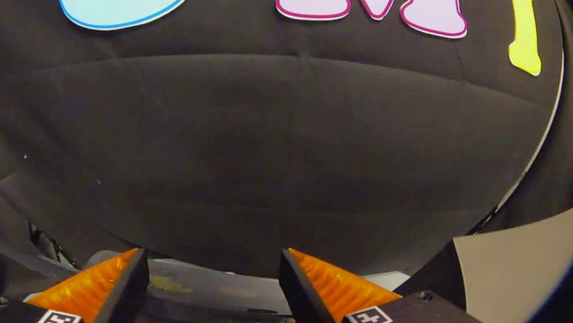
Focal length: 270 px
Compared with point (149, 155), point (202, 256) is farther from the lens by 24 cm.
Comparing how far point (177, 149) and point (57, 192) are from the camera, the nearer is point (177, 149).
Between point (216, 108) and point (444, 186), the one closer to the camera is point (216, 108).
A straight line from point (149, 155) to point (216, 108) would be 20 cm long.
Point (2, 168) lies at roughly 48 cm from the camera.
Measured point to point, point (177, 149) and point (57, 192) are 49 cm apart.
